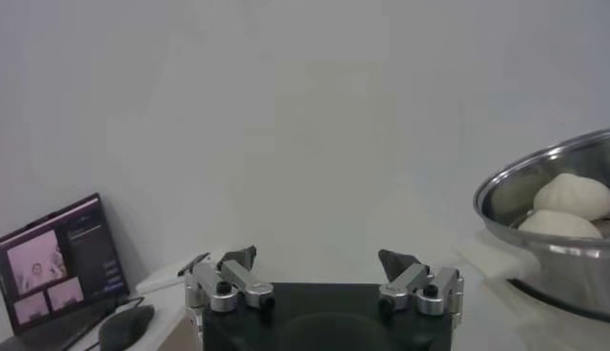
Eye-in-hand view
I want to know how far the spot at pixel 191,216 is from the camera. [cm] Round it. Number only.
73
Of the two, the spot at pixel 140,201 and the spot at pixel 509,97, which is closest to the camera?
spot at pixel 509,97
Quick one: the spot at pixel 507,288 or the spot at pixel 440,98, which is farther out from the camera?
spot at pixel 440,98
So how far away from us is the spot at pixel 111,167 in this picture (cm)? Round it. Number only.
74
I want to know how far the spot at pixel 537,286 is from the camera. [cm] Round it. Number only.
29
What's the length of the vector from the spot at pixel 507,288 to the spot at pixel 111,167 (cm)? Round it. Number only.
81
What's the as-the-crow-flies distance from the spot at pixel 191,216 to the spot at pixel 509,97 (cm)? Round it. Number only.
71
